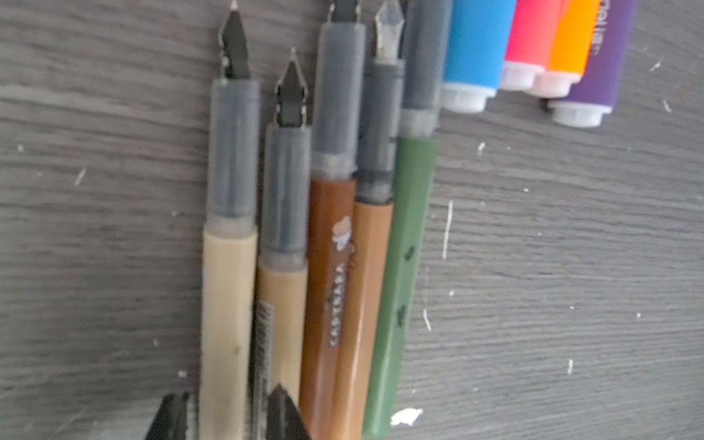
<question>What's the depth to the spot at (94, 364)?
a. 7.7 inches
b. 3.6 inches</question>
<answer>b. 3.6 inches</answer>
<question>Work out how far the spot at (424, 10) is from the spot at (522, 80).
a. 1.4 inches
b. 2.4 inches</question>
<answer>a. 1.4 inches</answer>
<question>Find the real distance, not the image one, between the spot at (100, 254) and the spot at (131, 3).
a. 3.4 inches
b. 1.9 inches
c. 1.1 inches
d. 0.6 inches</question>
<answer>b. 1.9 inches</answer>
